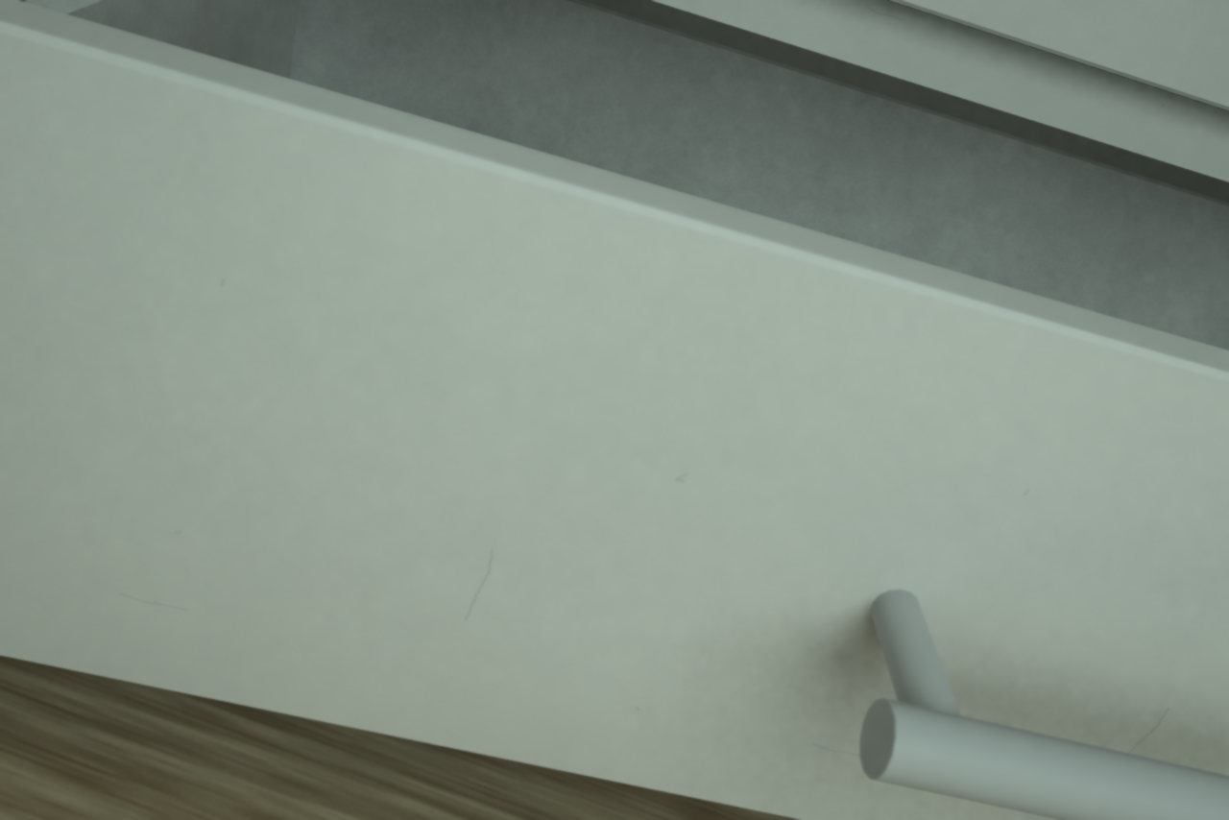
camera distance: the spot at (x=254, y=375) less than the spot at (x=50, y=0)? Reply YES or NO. YES.
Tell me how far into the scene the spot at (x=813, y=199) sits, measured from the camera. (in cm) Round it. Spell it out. Forty centimetres.
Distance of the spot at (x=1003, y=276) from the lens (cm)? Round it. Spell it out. Forty-one centimetres.
